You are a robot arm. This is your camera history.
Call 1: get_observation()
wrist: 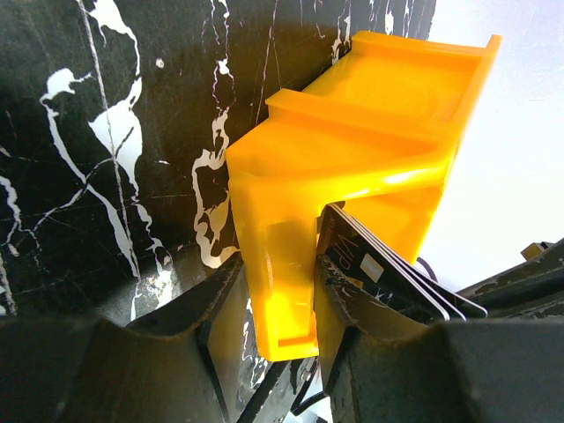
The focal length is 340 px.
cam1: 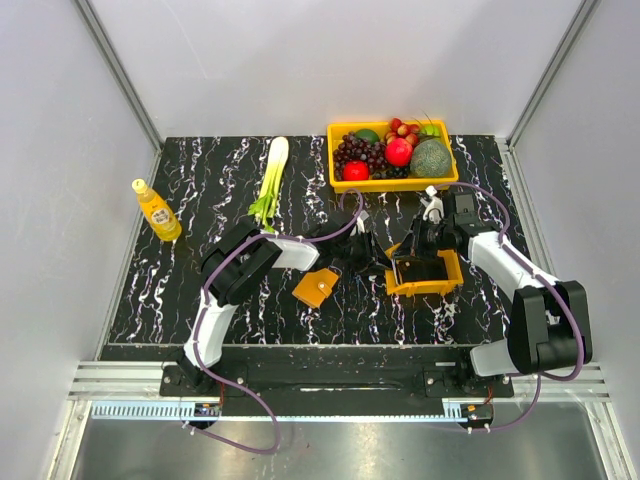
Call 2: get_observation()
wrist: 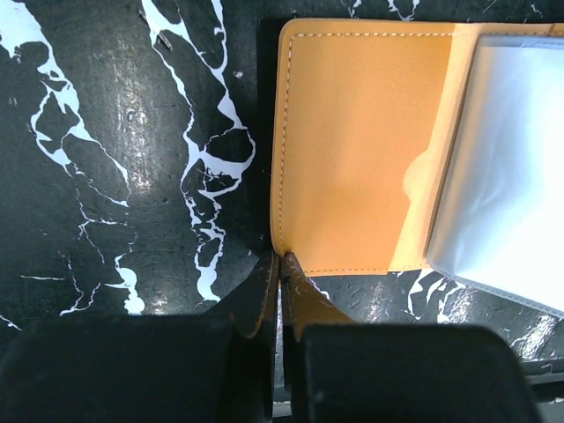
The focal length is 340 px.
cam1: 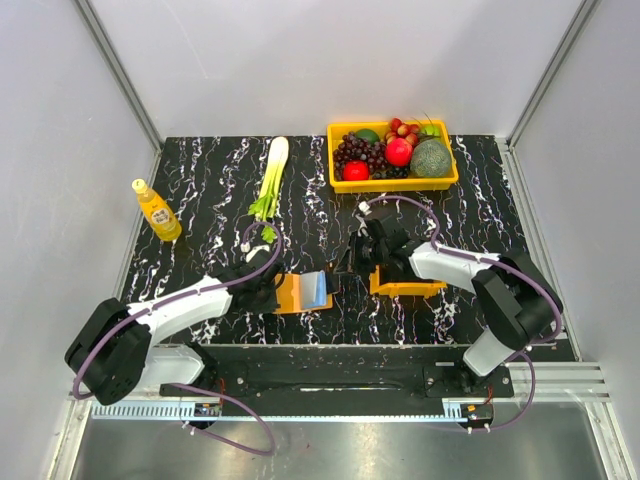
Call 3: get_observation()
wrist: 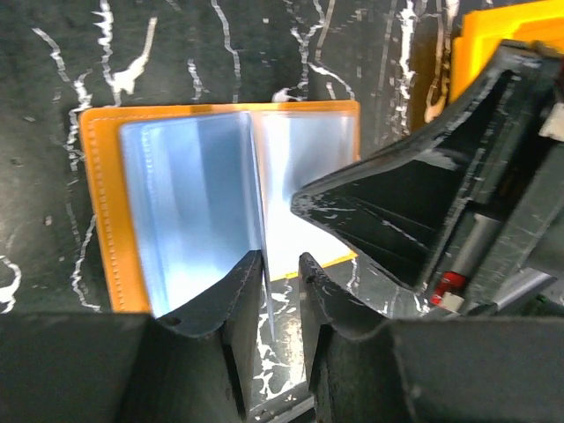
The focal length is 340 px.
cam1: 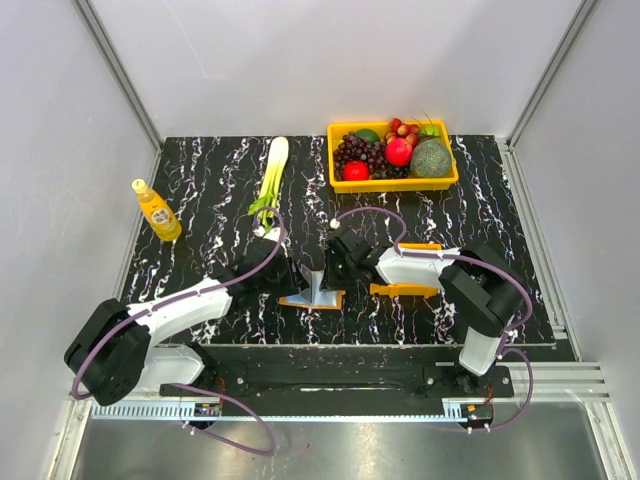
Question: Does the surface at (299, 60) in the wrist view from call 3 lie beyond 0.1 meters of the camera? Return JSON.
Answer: {"estimate": true}

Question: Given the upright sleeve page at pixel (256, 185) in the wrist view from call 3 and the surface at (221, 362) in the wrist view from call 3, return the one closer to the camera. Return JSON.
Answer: {"estimate": "surface at (221, 362) in the wrist view from call 3"}

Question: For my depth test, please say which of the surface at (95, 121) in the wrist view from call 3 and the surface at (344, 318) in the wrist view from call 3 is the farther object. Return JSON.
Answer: {"estimate": "surface at (95, 121) in the wrist view from call 3"}

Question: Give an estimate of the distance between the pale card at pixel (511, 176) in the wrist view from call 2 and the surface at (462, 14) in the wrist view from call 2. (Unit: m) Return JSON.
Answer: {"estimate_m": 0.061}

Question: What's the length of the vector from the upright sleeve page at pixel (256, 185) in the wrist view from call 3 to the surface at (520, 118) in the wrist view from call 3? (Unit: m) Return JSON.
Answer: {"estimate_m": 0.117}

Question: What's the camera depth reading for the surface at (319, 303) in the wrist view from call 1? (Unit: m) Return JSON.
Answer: {"estimate_m": 0.115}

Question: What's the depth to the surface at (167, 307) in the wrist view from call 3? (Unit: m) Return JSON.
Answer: {"estimate_m": 0.176}

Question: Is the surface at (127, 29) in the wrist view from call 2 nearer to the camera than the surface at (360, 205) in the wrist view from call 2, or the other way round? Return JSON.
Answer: {"estimate": "surface at (127, 29) in the wrist view from call 2"}

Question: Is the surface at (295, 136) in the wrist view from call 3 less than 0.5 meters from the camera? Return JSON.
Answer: {"estimate": true}

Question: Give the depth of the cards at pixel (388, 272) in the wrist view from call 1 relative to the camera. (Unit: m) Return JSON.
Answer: {"estimate_m": 0.116}

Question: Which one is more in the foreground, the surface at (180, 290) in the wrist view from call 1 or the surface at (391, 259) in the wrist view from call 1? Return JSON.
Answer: {"estimate": "surface at (391, 259) in the wrist view from call 1"}

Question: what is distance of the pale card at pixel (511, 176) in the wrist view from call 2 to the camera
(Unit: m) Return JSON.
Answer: {"estimate_m": 0.126}

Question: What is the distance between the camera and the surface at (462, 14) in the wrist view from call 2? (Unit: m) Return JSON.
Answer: {"estimate_m": 0.119}

